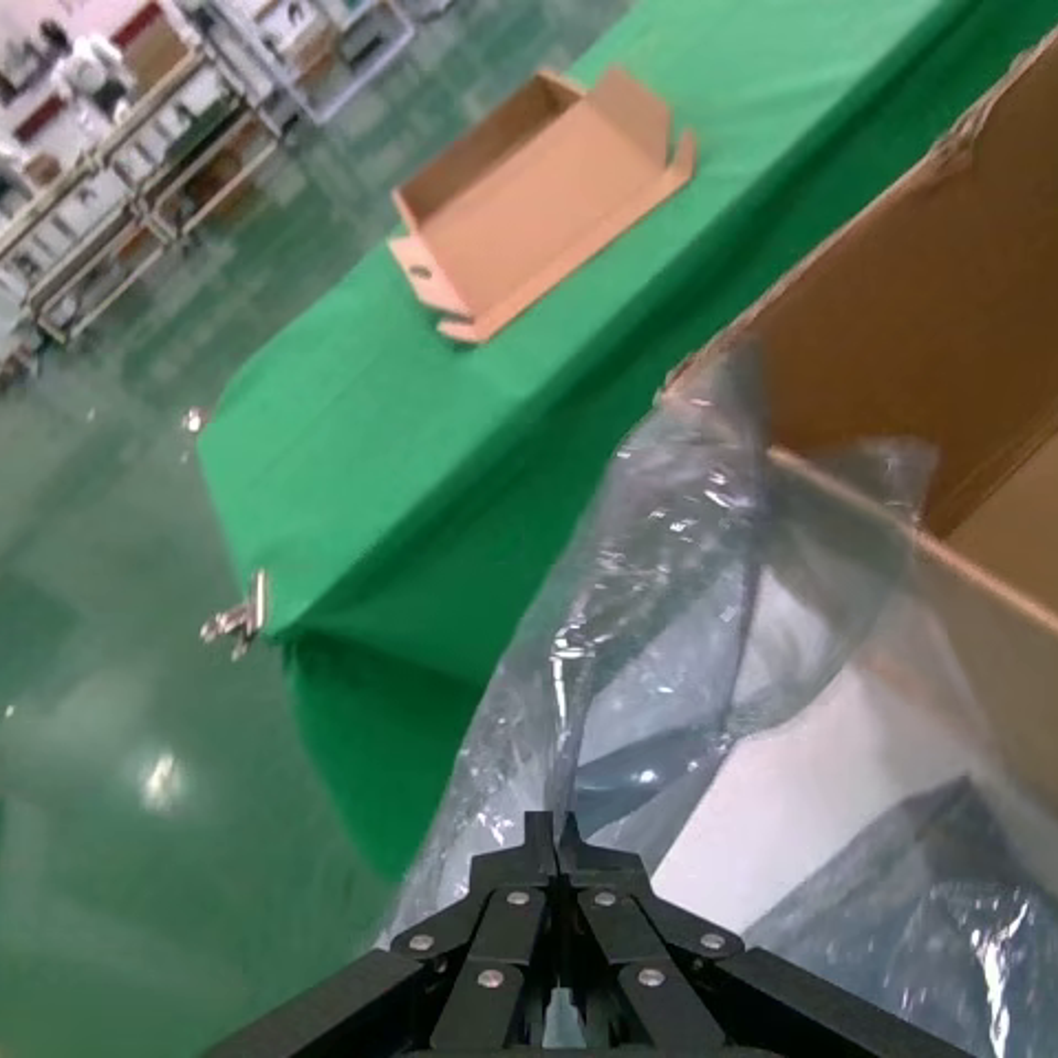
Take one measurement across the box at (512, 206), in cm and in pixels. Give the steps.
Physical span ≈ 29.5 cm
Edge pixels: (411, 286), (654, 95)
Span in pixels = √((654 - 411)² + (286 - 95)²) = 309 px
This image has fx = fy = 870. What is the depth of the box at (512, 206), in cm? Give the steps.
Depth = focal length · physical span / span in pixels = 870 · 29.5 / 309 = 83.1 cm
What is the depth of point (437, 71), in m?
5.639
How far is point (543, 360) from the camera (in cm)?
72.1
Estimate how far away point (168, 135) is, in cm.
617.0
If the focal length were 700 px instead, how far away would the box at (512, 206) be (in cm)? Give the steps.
Depth = focal length · physical span / span in pixels = 700 · 29.5 / 309 = 66.8 cm
